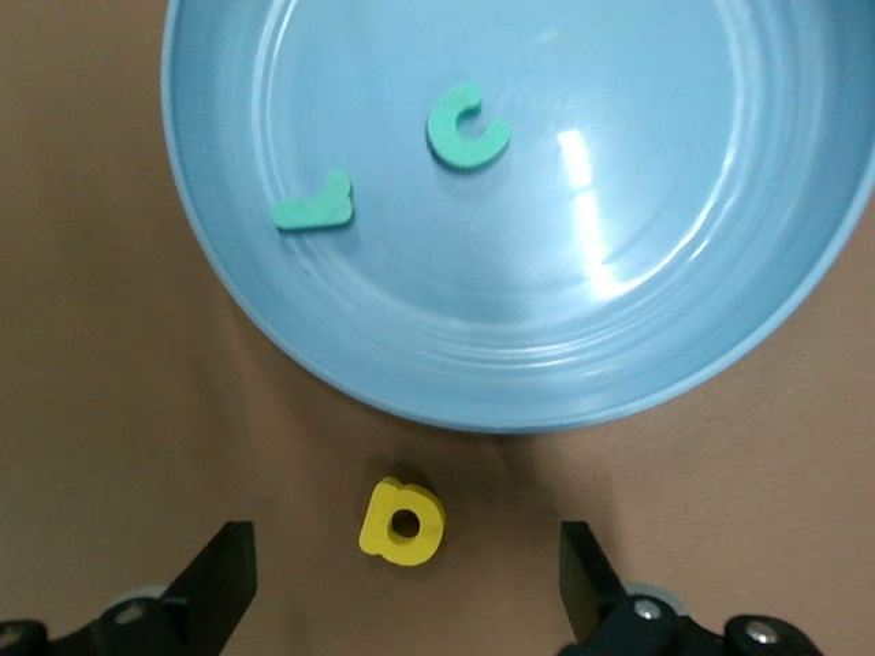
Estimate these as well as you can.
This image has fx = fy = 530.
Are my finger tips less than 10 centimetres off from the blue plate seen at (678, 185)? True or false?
False
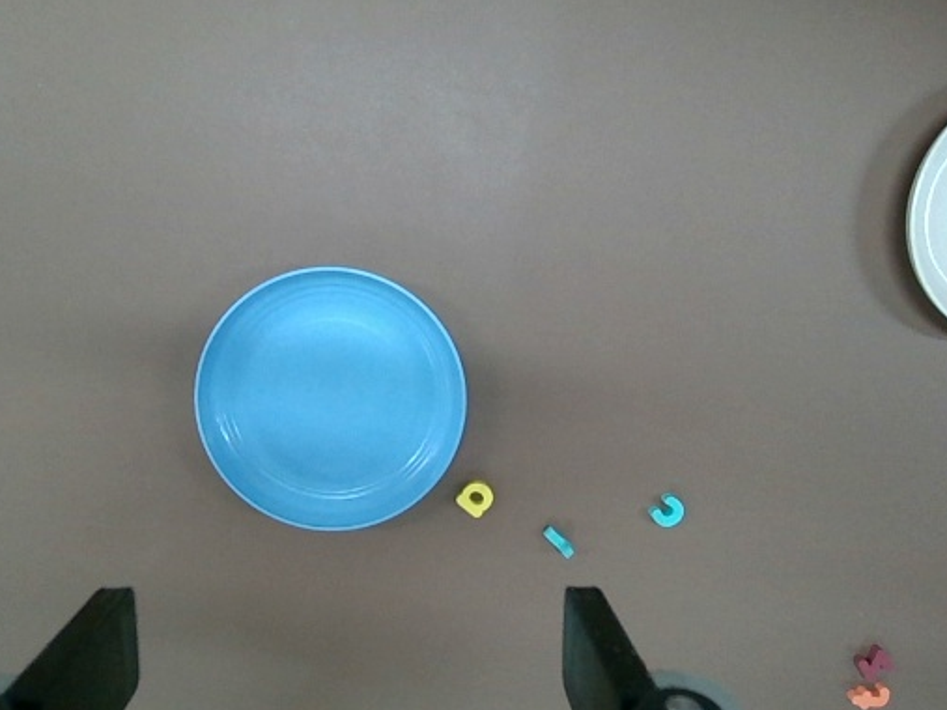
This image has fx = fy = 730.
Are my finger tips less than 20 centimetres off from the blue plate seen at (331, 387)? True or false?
False
